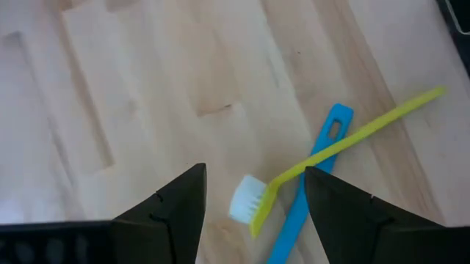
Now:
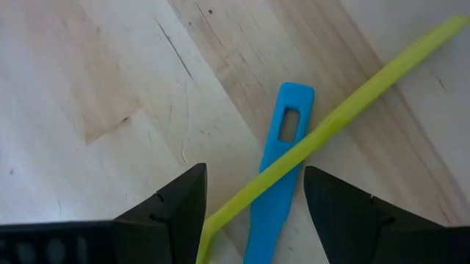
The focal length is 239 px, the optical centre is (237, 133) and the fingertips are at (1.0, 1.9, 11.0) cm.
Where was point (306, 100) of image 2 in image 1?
[347, 117]
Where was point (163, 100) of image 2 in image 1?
[256, 99]
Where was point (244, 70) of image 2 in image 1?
[312, 90]
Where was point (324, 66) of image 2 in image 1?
[360, 97]
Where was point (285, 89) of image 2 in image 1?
[335, 108]
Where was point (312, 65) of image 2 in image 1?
[353, 95]
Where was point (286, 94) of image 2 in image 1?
[336, 111]
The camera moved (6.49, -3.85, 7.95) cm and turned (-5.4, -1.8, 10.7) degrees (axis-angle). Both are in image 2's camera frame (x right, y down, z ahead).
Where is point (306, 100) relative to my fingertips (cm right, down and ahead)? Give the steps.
Match in image 1: (347, 117)
Lens distortion: small
With the camera's turn undone = (347, 117) rotated by (5.4, 1.8, -10.7) degrees = (351, 72)
Disparity in x = 351 - 306 = 45 px
Pixels from centre = 351 - 237 = 114 px
Depth = (focal length * move right - pixels from centre * move ahead) / disparity = (239 * 6.49 - 114 * 7.95) / 45 = (1551.11 - 906.3) / 45 = 644.81 / 45 = 14.3 cm
Right of the camera = (x - centre x) * depth / focal length = (306 - 237) * 14.3 / 239 = 4.1 cm
Down from the camera = (y - centre y) * depth / focal length = (100 - 133) * 14.3 / 239 = -2.0 cm
Offset = (right, down, depth) - fingertips = (4.1, -2.0, 14.3) - (1.0, 1.9, 11.0) = (3.1, -3.9, 3.3) cm
If I closed now, would that point be between the fingertips? no
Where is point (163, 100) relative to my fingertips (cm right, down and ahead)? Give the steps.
Match in image 1: (256, 99)
Lens distortion: small
With the camera's turn undone = (256, 99) rotated by (5.4, 1.8, -10.7) degrees = (255, 72)
Disparity in x = 255 - 163 = 92 px
Pixels from centre = 255 - 237 = 18 px
Depth = (focal length * move right - pixels from centre * move ahead) / disparity = (239 * 6.49 - 18 * 7.95) / 92 = (1551.11 - 143.1) / 92 = 1408.01 / 92 = 15.3 cm
Right of the camera = (x - centre x) * depth / focal length = (163 - 237) * 15.3 / 239 = -4.7 cm
Down from the camera = (y - centre y) * depth / focal length = (100 - 133) * 15.3 / 239 = -2.1 cm
Offset = (right, down, depth) - fingertips = (-4.7, -2.1, 15.3) - (1.0, 1.9, 11.0) = (-5.7, -4.0, 4.3) cm
If I closed now, would that point be between the fingertips? no
